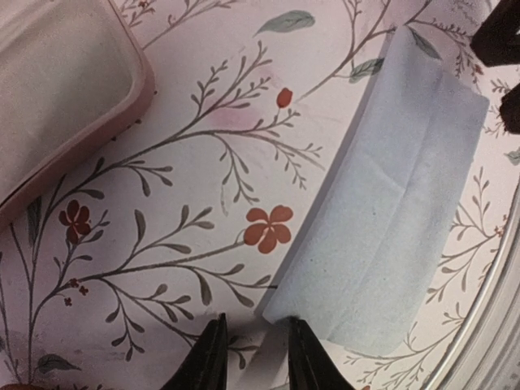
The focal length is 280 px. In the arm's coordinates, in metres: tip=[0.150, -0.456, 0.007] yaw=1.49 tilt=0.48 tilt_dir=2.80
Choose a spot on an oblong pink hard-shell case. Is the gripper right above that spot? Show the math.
Oblong pink hard-shell case: pixel (76, 76)
Where the gripper would land: (257, 327)
Offset right in the picture ≈ -0.071 m
Offset up in the picture ≈ 0.098 m
Picture right, in the arm's axes = (cos(yaw), sin(yaw)) = (cos(1.49), sin(1.49)) = (0.081, 0.997)
Picture up, in the arm's axes = (-sin(yaw), cos(yaw)) = (-0.997, 0.081)
Move = offset right * picture right + offset up * picture up = -0.071 * (0.081, 0.997) + 0.098 * (-0.997, 0.081) = (-0.103, -0.063) m
Target = tip + move = (0.150, -0.456) + (-0.103, -0.063) = (0.047, -0.519) m
Distance to move = sqrt((-0.103)^2 + (-0.063)^2) = 0.121 m
Lined up (within 0.02 m)? 0.121 >= 0.02, so no
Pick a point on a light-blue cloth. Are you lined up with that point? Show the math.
Light-blue cloth: pixel (358, 276)
Where the gripper would land: (257, 327)
Offset right in the picture ≈ 0.041 m
Offset up in the picture ≈ 0.017 m
Picture right, in the arm's axes = (cos(yaw), sin(yaw)) = (cos(1.49), sin(1.49)) = (0.081, 0.997)
Picture up, in the arm's axes = (-sin(yaw), cos(yaw)) = (-0.997, 0.081)
Move = offset right * picture right + offset up * picture up = 0.041 * (0.081, 0.997) + 0.017 * (-0.997, 0.081) = (-0.014, 0.042) m
Target = tip + move = (0.150, -0.456) + (-0.014, 0.042) = (0.136, -0.414) m
Distance to move = sqrt((-0.014)^2 + 0.042^2) = 0.044 m
Lined up (within 0.02 m)? 0.044 >= 0.02, so no
